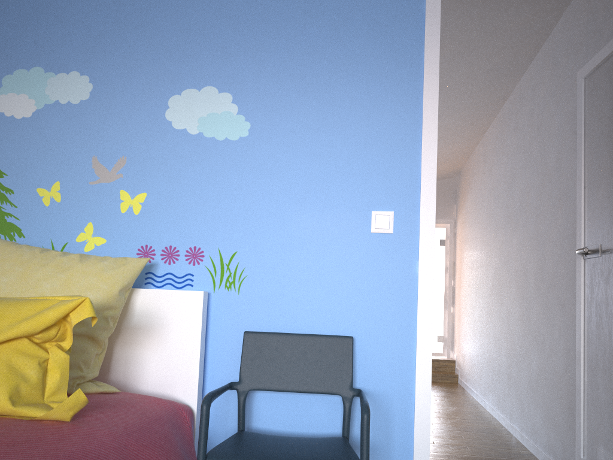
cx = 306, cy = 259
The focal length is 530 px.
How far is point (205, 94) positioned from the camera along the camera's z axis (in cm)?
206

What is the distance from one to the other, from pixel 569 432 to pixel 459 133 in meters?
3.69

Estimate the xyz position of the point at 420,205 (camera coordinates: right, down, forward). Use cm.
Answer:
(41, -19, 191)

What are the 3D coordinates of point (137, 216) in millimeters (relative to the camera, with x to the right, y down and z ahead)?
(-653, -165, 2054)

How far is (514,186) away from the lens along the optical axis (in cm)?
480

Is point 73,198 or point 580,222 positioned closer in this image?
point 73,198

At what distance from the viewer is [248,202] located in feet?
6.57

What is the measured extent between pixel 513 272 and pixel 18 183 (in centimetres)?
401

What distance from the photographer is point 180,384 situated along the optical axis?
1892 millimetres

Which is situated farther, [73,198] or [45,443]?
[73,198]

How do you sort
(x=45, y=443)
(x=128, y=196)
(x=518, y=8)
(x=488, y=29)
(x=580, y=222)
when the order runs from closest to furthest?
(x=45, y=443), (x=128, y=196), (x=580, y=222), (x=518, y=8), (x=488, y=29)

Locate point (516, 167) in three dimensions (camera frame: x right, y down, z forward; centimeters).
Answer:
(188, -82, 474)

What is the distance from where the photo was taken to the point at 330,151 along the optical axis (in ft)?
6.49

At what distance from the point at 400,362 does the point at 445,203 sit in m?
6.84

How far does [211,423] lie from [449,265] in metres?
6.81

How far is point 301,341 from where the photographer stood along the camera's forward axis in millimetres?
1881

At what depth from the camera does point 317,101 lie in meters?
2.00

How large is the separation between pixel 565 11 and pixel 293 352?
3.21 meters

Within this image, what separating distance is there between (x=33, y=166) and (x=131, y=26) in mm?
688

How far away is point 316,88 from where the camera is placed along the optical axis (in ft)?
6.58

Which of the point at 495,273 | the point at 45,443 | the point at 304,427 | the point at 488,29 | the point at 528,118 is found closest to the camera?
the point at 45,443

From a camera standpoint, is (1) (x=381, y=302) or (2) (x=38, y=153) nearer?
(1) (x=381, y=302)

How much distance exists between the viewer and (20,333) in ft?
4.49
